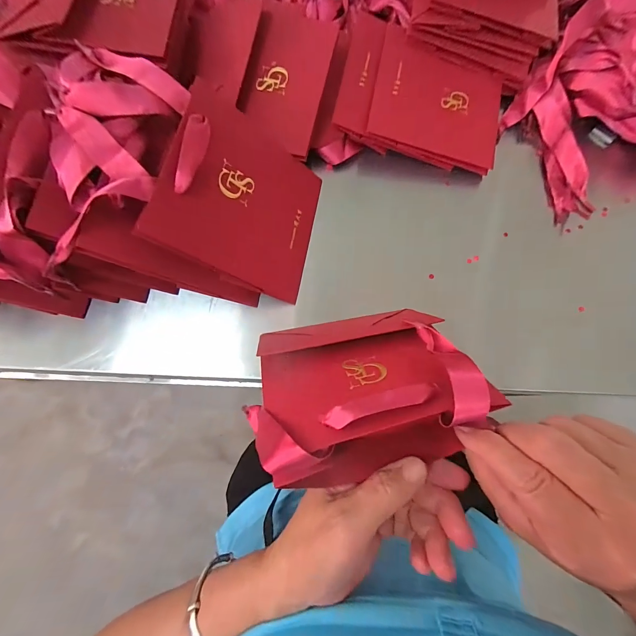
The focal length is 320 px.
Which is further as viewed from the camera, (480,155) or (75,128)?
(480,155)

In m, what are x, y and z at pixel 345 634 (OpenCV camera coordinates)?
(0.015, 0.176, 0.176)

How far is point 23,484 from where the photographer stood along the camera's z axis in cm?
109.0

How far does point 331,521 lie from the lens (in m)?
0.173

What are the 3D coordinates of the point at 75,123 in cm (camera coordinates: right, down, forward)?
(-17.0, -13.6, 22.1)

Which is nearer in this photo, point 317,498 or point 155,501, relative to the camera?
point 317,498

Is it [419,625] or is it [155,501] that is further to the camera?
[155,501]

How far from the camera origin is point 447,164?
34.0 centimetres

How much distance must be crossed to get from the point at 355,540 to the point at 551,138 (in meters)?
0.434

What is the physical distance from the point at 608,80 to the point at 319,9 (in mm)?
320

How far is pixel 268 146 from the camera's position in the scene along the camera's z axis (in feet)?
0.956

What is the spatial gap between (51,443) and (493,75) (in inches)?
57.04

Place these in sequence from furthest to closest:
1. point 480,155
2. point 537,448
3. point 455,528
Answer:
point 480,155
point 455,528
point 537,448

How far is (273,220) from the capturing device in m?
0.280

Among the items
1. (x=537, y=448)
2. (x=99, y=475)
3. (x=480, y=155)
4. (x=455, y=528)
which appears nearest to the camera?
(x=537, y=448)

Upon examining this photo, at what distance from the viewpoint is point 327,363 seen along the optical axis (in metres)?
0.217

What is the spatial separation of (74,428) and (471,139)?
1.333 m

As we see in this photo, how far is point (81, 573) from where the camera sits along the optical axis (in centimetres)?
96.0

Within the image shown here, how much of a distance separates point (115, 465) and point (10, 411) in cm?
38.5

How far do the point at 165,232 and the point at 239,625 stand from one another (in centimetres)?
25.3

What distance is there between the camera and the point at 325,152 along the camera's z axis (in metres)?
0.329

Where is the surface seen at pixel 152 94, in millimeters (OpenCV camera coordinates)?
(-120, -163, 230)

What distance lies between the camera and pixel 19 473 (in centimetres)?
107.4
